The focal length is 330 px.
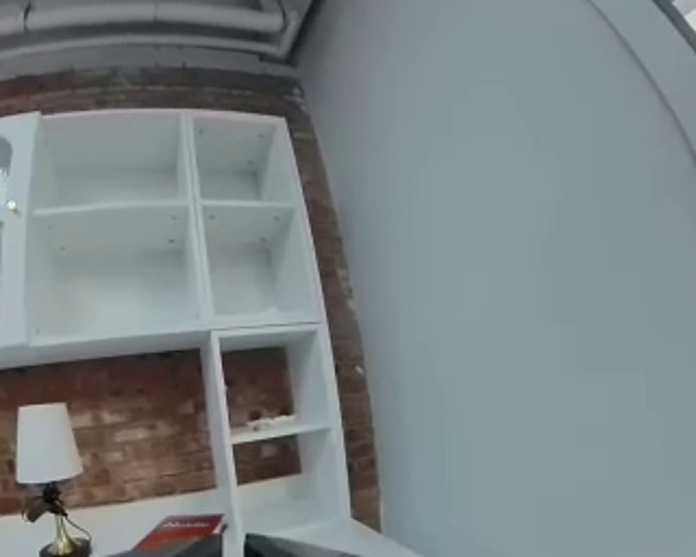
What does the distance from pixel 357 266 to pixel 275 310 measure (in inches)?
15.68

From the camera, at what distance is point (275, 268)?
1.047 meters

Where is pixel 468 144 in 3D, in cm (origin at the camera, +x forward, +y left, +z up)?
(89.7, -32.0, 34.9)

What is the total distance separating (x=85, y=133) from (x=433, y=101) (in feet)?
3.260

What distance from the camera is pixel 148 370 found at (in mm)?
822

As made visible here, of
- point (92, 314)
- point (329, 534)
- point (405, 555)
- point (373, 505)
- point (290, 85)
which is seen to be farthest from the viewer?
point (290, 85)

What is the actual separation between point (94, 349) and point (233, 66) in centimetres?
149.0

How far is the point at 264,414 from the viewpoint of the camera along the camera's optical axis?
962 millimetres

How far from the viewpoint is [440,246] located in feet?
3.222

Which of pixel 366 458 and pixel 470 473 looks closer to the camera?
pixel 470 473

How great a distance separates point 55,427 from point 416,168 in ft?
3.919

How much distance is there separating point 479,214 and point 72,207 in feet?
3.243

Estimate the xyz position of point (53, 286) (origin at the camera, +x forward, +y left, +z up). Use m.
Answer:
(0.644, 0.753, 0.027)

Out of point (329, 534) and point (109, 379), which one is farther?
point (109, 379)

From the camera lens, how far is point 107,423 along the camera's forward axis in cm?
70.0

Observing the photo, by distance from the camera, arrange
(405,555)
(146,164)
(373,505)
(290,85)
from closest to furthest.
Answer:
(405,555)
(146,164)
(373,505)
(290,85)

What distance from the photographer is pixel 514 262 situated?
79.4cm

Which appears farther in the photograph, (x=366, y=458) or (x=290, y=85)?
(x=290, y=85)

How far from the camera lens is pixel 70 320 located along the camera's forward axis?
2.273ft

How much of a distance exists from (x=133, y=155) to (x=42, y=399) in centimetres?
82.4

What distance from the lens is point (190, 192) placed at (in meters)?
0.782

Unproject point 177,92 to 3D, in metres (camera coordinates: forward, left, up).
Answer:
(1.269, 0.660, 0.848)

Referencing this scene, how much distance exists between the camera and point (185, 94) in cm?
128.5
